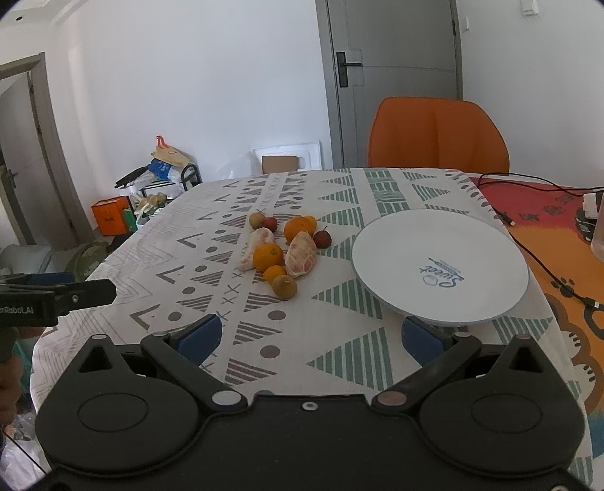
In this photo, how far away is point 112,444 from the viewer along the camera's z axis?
34 mm

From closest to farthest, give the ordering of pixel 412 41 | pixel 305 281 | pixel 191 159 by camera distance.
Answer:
pixel 305 281
pixel 412 41
pixel 191 159

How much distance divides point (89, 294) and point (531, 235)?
0.566 metres

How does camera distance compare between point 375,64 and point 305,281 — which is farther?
point 375,64

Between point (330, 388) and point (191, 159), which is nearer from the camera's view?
point (330, 388)

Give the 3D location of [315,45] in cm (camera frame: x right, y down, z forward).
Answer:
(3.4, -125.9, 140.6)

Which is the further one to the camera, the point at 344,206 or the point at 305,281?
the point at 344,206

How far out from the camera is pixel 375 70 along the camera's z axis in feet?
4.780

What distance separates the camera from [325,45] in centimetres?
139.8

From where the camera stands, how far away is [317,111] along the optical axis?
1.657 meters

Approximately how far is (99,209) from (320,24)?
2427 millimetres

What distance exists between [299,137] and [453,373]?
1.877 m

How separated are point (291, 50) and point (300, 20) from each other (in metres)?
0.221

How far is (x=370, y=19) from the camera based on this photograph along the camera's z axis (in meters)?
1.262

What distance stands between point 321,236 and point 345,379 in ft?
0.681

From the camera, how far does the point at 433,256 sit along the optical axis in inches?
13.17

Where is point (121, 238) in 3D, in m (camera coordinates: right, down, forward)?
(-1.675, -0.098, 2.103)

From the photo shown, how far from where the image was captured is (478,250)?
12.46 inches

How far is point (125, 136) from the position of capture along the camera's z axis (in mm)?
1831

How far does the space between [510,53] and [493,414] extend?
4.727 feet

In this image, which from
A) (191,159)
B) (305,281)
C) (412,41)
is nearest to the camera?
(305,281)

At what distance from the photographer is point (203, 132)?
1.797 m

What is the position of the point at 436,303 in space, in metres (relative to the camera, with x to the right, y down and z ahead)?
(0.132, 0.056, 0.271)
